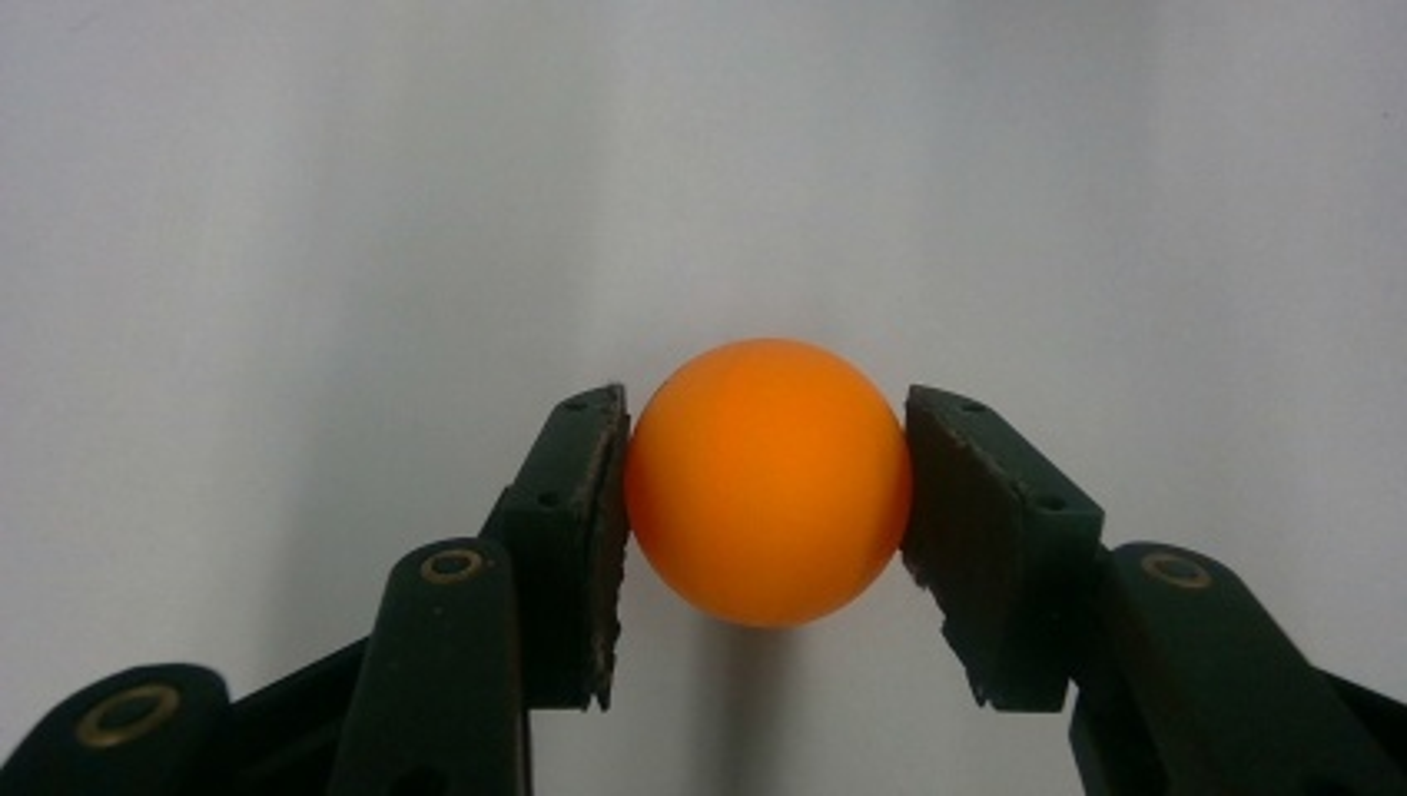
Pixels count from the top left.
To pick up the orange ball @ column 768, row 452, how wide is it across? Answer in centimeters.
Roughly 3.3 centimeters.

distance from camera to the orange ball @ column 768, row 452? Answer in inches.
It's roughly 3.0 inches from the lens.

